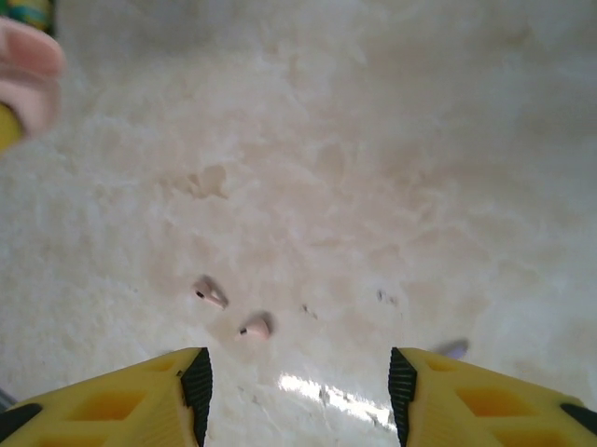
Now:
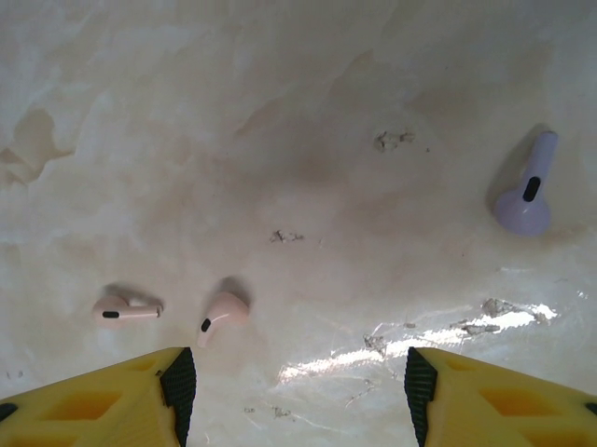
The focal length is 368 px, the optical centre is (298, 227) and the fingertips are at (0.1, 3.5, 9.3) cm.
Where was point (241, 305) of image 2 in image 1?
[266, 332]
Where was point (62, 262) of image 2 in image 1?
[189, 247]
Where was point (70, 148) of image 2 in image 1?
[226, 195]
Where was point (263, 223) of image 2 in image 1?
[300, 297]
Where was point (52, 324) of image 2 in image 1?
[166, 276]
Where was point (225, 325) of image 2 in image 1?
[253, 337]
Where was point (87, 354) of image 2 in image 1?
[175, 304]
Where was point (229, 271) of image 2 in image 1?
[270, 310]
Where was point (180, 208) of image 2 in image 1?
[264, 262]
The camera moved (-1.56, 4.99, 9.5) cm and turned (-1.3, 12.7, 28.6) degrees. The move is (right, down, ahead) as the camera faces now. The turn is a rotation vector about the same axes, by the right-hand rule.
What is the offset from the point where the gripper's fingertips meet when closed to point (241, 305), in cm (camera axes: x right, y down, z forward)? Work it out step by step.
Match in image 1: (266, 332)
Lens distortion: small
With the camera's turn undone = (266, 332) rotated by (1.3, -12.7, -28.6) degrees = (239, 349)
Shift in y = 349 - 305 = 44 px
Pixels from centre = 349 - 227 = 122 px
Depth = (focal length * move down - pixels from centre * move ahead) / shift = (368 * 4.99 - 122 * 9.5) / 44 = (1836.32 - 1159) / 44 = 677.32 / 44 = 15.4 cm
Right of the camera = (x - centre x) * depth / focal length = (241 - 298) * 15.4 / 368 = -2.4 cm
Down from the camera = (y - centre y) * depth / focal length = (305 - 227) * 15.4 / 368 = 3.3 cm
Offset = (right, down, depth) - fingertips = (-2.4, 3.3, 15.4) - (0.1, 3.5, 9.3) = (-2.5, -0.2, 6.1) cm
Between the fingers? no
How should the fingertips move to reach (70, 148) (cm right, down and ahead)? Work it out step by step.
Match in image 1: (226, 195)
Lens distortion: small
With the camera's turn undone = (226, 195) rotated by (1.3, -12.7, -28.6) degrees = (130, 247)
Shift in y = 247 - 148 = 99 px
Pixels from centre = 247 - 227 = 20 px
Depth = (focal length * move down - pixels from centre * move ahead) / shift = (368 * 4.99 - 20 * 9.5) / 99 = (1836.32 - 190) / 99 = 1646.32 / 99 = 16.6 cm
Right of the camera ≈ -10.4 cm
Down from the camera ≈ -3.6 cm
Offset = (right, down, depth) - fingertips = (-10.4, -3.6, 16.6) - (0.1, 3.5, 9.3) = (-10.5, -7.1, 7.3) cm
Between the fingers? no
